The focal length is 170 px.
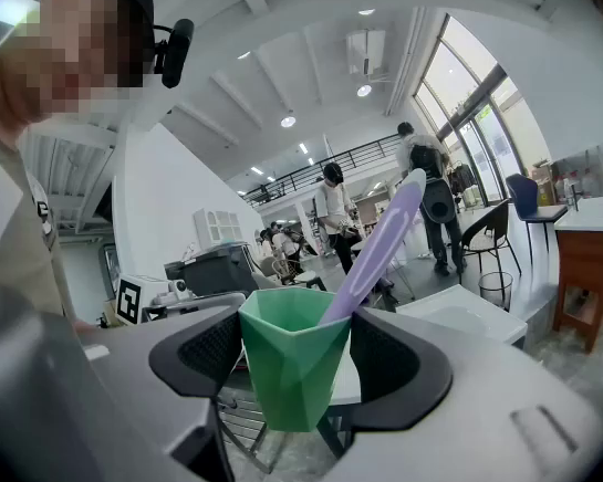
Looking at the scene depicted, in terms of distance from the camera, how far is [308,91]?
14.995 feet

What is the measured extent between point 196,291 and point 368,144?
22.147 ft

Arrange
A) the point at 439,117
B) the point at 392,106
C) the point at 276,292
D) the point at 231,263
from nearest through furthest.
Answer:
the point at 276,292, the point at 231,263, the point at 439,117, the point at 392,106

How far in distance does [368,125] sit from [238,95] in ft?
16.274

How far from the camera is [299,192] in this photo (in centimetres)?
622.9

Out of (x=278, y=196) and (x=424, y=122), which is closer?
(x=424, y=122)

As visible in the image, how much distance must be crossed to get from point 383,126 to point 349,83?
6.989 feet

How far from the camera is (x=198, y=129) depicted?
14.899 feet

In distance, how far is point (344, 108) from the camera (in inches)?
213.47

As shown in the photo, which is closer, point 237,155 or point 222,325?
point 222,325

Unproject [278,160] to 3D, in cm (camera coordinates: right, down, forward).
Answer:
(-108.6, -374.2, 720.8)

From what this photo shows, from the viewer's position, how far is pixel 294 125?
19.211 ft

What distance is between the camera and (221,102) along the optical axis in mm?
4019

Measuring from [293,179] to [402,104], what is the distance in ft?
17.648

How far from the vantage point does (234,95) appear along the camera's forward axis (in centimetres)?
386.1

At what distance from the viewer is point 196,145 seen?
5081 millimetres

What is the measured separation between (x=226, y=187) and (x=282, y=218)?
337.5 centimetres

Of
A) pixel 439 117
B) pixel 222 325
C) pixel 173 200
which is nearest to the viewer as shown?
pixel 222 325

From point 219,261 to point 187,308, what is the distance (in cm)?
118.2

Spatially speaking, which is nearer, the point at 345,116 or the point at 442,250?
the point at 442,250

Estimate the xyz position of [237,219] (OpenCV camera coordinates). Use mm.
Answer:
(-1398, -460, 3459)

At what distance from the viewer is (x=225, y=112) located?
4.413 m

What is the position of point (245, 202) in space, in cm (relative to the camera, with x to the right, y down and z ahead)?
(-158.7, -106.2, 444.9)
